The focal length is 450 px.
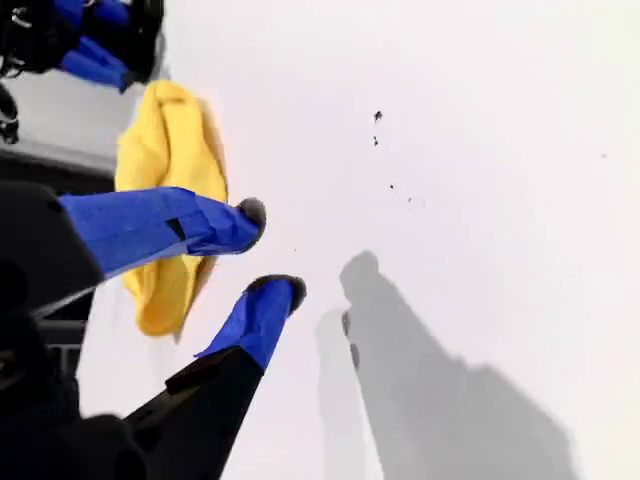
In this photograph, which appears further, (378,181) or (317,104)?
(317,104)

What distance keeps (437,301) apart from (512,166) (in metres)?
0.039

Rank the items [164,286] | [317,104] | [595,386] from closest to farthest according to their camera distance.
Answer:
[595,386], [317,104], [164,286]

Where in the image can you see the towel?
(165, 180)

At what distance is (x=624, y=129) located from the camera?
0.296 ft

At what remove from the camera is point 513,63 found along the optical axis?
0.114m

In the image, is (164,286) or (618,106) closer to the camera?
(618,106)

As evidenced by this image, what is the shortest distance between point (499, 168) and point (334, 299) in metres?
0.072

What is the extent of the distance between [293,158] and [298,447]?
0.116 m

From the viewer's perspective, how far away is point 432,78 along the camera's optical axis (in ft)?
0.445

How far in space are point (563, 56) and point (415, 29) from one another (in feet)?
0.184

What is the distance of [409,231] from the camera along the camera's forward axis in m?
0.133

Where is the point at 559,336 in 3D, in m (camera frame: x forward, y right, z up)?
(0.094, 0.049, -0.020)

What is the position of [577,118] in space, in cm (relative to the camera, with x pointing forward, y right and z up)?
(9.8, 5.5, 2.6)

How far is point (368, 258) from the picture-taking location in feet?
0.482

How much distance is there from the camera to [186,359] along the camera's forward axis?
0.268 metres

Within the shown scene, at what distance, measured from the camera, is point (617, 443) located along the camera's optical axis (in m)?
0.082

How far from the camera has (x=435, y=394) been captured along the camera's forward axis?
0.384 feet
